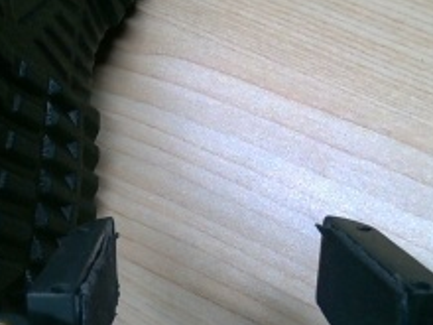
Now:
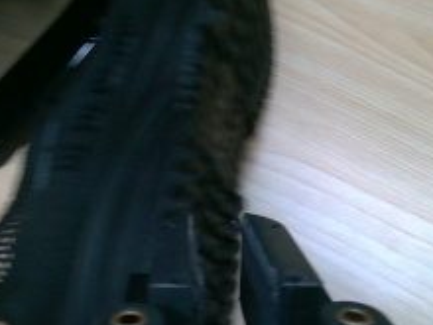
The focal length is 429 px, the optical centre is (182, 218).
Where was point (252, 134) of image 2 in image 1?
[125, 31]
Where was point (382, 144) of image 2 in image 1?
[307, 30]
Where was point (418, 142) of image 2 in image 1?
[356, 23]
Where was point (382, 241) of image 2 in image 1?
[306, 163]
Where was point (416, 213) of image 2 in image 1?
[354, 121]
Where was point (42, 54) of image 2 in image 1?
out of view
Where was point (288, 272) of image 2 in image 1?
on the gripper
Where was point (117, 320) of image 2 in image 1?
on the gripper
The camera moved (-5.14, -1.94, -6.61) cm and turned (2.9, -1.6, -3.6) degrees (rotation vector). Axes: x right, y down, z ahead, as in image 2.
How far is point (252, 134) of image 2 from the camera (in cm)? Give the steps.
Match in image 1: (125, 31)
Lens distortion: small
Corrected for the turn = (125, 31) rotated by (-2.9, 1.6, 3.6) degrees = (149, 54)
Disparity in x = 149 - 252 = -103 px
Pixels from centre = 149 - 182 = -33 px
Depth = (focal length × move right - pixels from centre × move ahead) / disparity = (429 × (-5.14) - (-33) × (-6.61)) / (-103) = (-2205.06 - 218.13) / (-103) = -2423.19 / (-103) = 23.5 cm
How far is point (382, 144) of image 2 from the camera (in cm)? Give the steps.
Match in image 1: (307, 30)
Lens distortion: small
Corrected for the turn = (307, 30) rotated by (-2.9, 1.6, 3.6) degrees = (328, 62)
Disparity in y = 62 - 144 = -82 px
Pixels from centre = 62 - 218 = -156 px
Depth = (focal length × move down - pixels from centre × move ahead) / disparity = (429 × (-1.94) - (-156) × (-6.61)) / (-82) = (-832.26 - 1031.16) / (-82) = -1863.42 / (-82) = 22.7 cm
